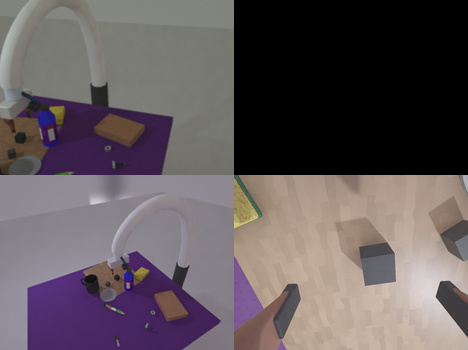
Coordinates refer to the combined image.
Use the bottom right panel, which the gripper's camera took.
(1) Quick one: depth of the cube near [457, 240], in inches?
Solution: about 4.8 in
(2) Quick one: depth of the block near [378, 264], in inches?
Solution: about 5.0 in
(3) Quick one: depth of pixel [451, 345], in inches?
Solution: about 8.7 in
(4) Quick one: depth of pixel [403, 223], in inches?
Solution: about 5.4 in
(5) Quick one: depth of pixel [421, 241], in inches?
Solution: about 5.8 in
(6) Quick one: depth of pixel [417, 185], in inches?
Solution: about 4.9 in
